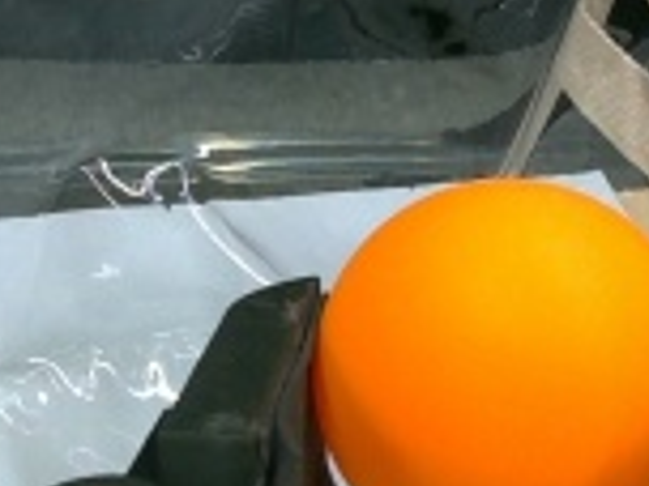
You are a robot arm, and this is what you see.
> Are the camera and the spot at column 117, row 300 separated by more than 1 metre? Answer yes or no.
No
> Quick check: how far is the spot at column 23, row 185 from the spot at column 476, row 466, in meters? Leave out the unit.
0.302
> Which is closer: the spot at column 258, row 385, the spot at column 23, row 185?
spot at column 258, row 385
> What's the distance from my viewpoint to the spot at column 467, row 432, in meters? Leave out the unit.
0.081
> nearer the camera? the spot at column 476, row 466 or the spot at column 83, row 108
spot at column 476, row 466
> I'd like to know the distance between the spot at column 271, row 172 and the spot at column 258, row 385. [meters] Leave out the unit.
0.321
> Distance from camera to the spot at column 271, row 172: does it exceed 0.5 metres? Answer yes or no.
No
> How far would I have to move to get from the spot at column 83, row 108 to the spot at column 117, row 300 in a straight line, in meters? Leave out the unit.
0.093
